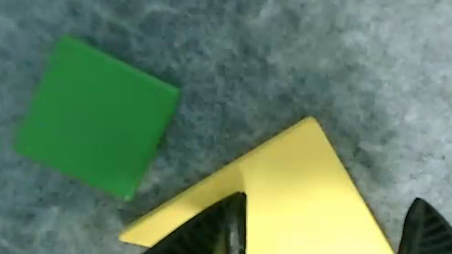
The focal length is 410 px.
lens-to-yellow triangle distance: 4.8 inches
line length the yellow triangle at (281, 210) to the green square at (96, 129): 2.3 inches
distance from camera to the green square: 4.5 inches
